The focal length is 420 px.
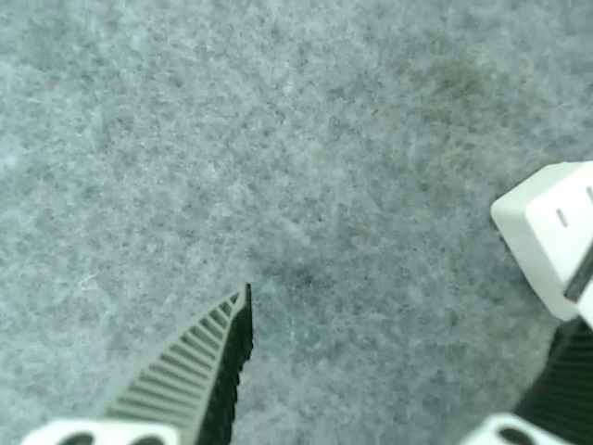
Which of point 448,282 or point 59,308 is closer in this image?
point 59,308

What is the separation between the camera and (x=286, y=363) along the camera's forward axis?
143 mm

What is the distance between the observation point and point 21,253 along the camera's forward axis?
0.13m

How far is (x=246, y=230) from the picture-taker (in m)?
0.14

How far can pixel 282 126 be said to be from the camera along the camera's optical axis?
0.14 metres

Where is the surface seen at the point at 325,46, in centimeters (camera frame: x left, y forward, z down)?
(-1.0, 13.8, -5.8)

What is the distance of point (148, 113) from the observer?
131mm

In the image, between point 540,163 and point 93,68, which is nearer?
point 93,68

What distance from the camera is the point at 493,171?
15.0 centimetres

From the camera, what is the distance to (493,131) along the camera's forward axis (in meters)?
0.15

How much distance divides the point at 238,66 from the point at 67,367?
0.359 feet

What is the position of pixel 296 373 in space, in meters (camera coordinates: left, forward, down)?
(0.000, 0.144, 0.052)

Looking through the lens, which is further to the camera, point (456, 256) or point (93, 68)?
point (456, 256)

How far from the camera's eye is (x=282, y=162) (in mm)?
138

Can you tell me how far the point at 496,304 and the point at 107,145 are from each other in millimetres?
145

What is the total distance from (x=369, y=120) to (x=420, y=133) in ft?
0.06

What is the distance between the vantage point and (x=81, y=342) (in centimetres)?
13.2

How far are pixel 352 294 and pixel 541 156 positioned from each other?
8.5 centimetres

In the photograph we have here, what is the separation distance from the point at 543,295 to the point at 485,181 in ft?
0.15

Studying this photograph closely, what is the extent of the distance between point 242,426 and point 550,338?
4.69 inches

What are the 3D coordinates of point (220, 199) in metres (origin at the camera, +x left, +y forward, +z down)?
(0.024, 0.136, -0.007)
